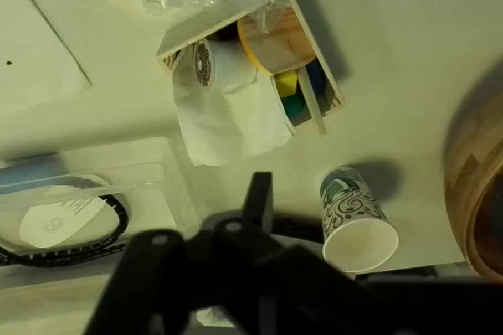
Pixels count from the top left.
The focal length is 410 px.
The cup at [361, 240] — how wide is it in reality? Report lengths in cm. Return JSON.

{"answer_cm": 7.5}

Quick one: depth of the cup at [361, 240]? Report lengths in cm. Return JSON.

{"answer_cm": 49.4}

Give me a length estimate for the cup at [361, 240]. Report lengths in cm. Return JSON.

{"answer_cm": 12.2}

